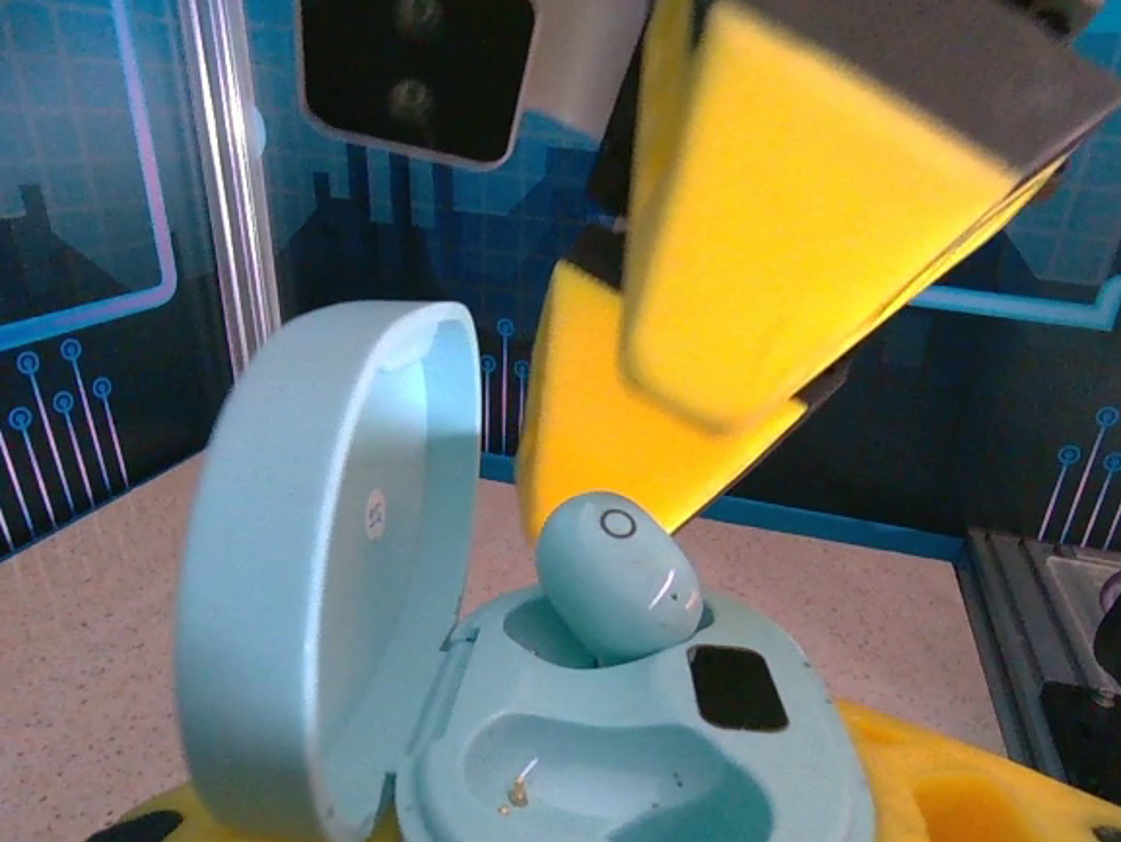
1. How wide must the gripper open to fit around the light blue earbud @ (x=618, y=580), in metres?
Around 0.016 metres across.
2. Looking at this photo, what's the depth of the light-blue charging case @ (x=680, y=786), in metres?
Maybe 0.070 metres.
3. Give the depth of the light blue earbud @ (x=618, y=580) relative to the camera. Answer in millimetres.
Roughly 83 millimetres.
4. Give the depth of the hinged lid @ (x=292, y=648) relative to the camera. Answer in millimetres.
That's 55 millimetres.
